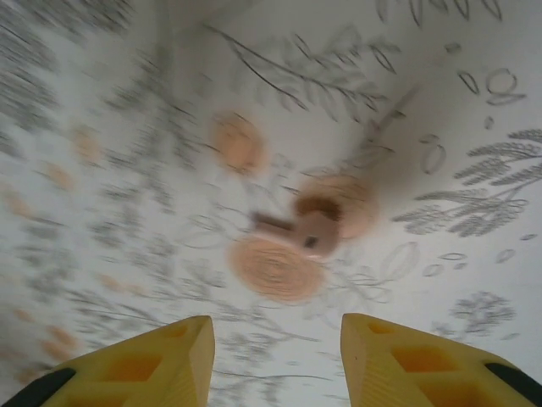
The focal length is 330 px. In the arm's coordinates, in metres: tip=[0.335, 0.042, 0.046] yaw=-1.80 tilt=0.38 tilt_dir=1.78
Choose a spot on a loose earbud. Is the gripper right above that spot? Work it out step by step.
Loose earbud: at (313, 231)
Going straight down, the gripper lands at: (310, 244)
Error right in the image ≈ 0.003 m
Error up in the image ≈ 0.014 m
Image right, in the arm's axes = (cos(yaw), sin(yaw)) = (cos(-1.80), sin(-1.80)) = (-0.227, -0.974)
Image up, in the arm's axes = (-sin(yaw), cos(yaw)) = (0.974, -0.227)
Move = error right × image right + error up × image up = 0.003 × (-0.227, -0.974) + 0.014 × (0.974, -0.227) = (0.013, -0.006) m
New position = tip + move = (0.335, 0.042) + (0.013, -0.006) = (0.348, 0.036) m
Length of the move = √(0.013² + (-0.006)²) = 0.014 m
Lined up (within 0.02 m)? 0.014 < 0.02, so yes
